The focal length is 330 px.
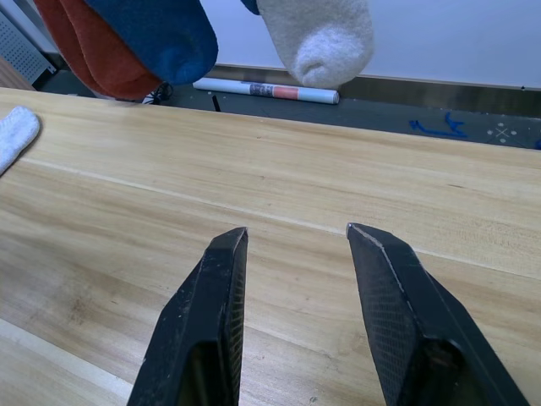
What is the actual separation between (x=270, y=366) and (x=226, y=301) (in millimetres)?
190

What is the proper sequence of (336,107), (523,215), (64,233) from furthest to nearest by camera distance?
(336,107), (64,233), (523,215)

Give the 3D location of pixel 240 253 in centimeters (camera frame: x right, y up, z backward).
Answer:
(-0.8, -1.3, -8.6)

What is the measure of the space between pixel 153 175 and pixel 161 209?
0.162 ft

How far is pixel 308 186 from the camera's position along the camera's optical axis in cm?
31.5

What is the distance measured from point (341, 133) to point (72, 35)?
0.283m

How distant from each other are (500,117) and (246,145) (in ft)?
3.327

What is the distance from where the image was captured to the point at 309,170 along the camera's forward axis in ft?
1.066

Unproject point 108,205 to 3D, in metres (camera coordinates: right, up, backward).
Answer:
(-0.173, -0.003, -0.349)

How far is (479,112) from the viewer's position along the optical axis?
1042 millimetres

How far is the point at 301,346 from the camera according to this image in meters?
0.232

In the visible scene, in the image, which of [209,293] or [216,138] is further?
[216,138]

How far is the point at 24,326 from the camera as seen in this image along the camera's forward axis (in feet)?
0.953

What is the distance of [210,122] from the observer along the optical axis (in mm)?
389

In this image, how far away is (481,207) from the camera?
0.884ft

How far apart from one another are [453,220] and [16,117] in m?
0.497

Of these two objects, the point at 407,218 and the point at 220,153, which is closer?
the point at 407,218

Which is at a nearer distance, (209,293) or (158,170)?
(209,293)

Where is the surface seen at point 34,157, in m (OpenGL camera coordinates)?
(-0.305, 0.057, -0.419)

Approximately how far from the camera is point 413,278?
68 millimetres

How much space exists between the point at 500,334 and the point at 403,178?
14.0 cm

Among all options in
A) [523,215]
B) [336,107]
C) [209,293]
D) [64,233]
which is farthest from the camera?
[336,107]

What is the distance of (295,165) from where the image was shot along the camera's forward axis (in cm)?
33.2
